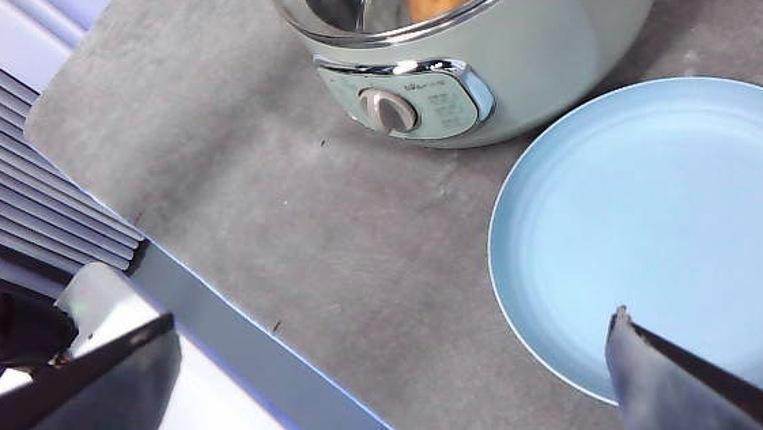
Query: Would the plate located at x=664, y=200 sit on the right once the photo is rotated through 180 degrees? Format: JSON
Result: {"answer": "no"}
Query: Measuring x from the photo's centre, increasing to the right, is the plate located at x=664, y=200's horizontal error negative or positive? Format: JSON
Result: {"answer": "positive"}
